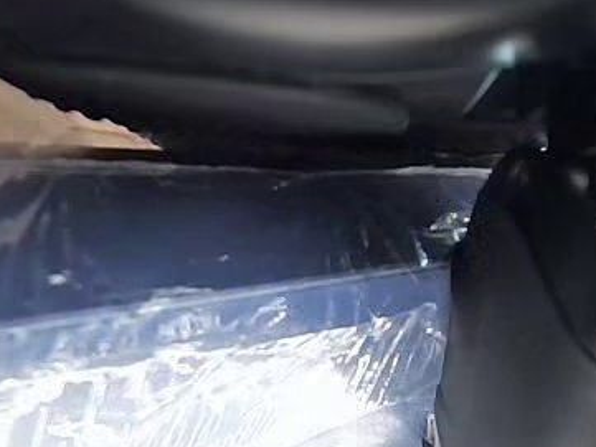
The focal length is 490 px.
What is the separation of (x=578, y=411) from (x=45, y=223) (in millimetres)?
56

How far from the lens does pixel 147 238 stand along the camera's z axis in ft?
0.19

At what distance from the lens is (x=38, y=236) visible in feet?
0.17

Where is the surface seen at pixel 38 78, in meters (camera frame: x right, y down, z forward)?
(-0.028, -0.015, 0.059)

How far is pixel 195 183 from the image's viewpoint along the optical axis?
6.3 cm

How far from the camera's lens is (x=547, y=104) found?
4.9 cm

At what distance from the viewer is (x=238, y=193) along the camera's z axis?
0.208 ft

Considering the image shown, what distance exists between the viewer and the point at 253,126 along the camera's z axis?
0.184ft

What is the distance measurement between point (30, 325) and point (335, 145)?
37 millimetres

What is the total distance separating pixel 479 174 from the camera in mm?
72

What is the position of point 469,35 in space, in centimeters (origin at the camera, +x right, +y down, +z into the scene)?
(1.6, -1.7, 4.5)

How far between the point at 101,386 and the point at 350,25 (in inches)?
1.73

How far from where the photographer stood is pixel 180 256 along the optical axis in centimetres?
5.6

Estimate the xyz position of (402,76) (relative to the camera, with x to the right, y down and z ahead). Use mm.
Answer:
(10, -14, 49)

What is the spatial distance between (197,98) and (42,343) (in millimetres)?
28

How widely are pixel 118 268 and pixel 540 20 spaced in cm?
4.7

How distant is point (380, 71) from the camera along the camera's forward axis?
0.05m
